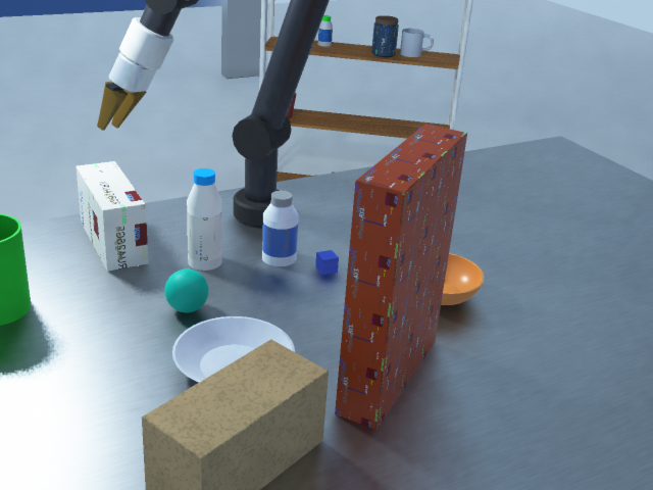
1. Give the depth of the box at (397, 270) relative to the camera.
A: 14.9 inches
B: 3.4 inches
C: 31.2 inches
D: 7.1 inches
C: 31.2 inches
2. Give the depth of the ball at (187, 291) relative to the camera.
A: 25.5 inches
B: 64.4 inches
C: 40.5 inches
D: 16.0 inches
C: 40.5 inches
3. Give the depth of the block at (327, 262) relative to the camera.
A: 45.9 inches
B: 249.4 inches
C: 141.8 inches
D: 80.6 inches
A: 45.9 inches
4. Give the depth of the surface at (193, 232) relative to the camera.
A: 44.7 inches
B: 22.1 inches
C: 90.6 inches
A: 44.7 inches
